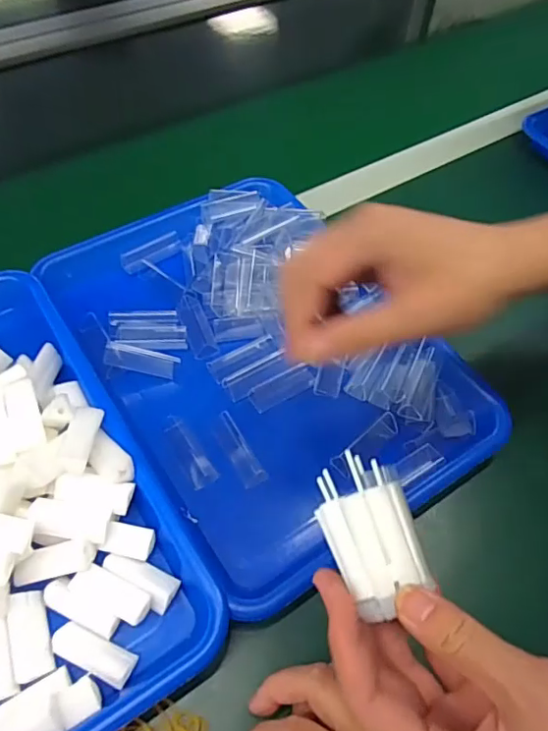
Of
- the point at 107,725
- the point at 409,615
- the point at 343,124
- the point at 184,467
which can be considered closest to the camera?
the point at 409,615

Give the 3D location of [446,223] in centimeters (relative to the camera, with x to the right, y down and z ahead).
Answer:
(9.0, -7.4, 28.5)

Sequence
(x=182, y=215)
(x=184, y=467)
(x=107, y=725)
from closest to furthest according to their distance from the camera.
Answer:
1. (x=107, y=725)
2. (x=184, y=467)
3. (x=182, y=215)

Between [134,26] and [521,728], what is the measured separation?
1.896 meters

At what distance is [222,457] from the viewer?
391 millimetres

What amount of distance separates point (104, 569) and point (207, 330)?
193mm

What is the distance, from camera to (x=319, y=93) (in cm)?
83.0

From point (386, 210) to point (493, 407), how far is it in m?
0.186

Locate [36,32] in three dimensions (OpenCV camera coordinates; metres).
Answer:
(-0.629, -0.881, 1.451)

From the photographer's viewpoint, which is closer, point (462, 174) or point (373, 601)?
point (373, 601)

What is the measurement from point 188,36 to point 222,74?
232mm

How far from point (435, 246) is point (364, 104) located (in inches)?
24.69

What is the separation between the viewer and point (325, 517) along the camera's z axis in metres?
0.261

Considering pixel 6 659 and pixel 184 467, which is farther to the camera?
pixel 184 467

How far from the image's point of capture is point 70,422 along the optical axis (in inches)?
13.67

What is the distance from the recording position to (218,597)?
1.024 ft

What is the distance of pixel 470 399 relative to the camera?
403 mm

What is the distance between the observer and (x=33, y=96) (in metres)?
1.586

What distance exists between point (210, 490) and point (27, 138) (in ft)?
5.440

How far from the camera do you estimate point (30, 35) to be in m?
1.443

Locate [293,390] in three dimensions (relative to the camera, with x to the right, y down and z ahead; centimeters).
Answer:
(1.5, 1.9, 41.7)

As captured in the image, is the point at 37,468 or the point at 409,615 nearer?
the point at 409,615

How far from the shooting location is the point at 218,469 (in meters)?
0.385
